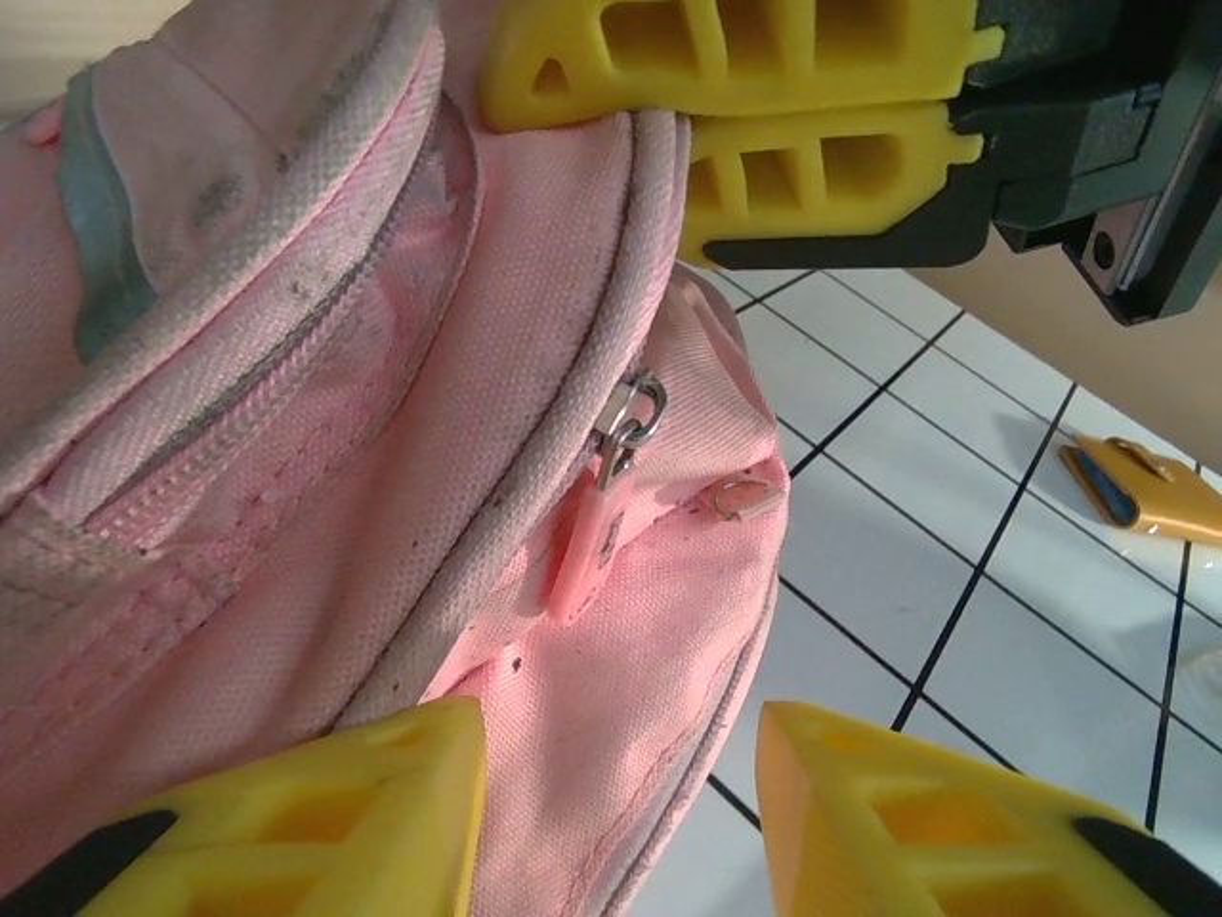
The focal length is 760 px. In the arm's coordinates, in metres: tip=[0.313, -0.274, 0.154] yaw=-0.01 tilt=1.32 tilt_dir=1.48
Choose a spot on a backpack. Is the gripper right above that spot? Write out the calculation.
Backpack: pixel (384, 425)
Spot straight below the gripper: (529, 871)
Offset right in the image: about -0.036 m
Offset up in the image: about 0.025 m
Image right, in the arm's axes = (cos(yaw), sin(yaw)) = (cos(-0.01), sin(-0.01)) = (1.000, -0.010)
Image up, in the arm's axes = (-sin(yaw), cos(yaw)) = (0.010, 1.000)
Move = offset right * image right + offset up * image up = -0.036 * (1.000, -0.010) + 0.025 * (0.010, 1.000) = (-0.036, 0.025) m
Goal = tip + move = (0.313, -0.274) + (-0.036, 0.025) = (0.277, -0.249) m
Distance to move = sqrt((-0.036)^2 + 0.025^2) = 0.044 m
Lined up (within 0.02 m)? 0.044 >= 0.02, so no
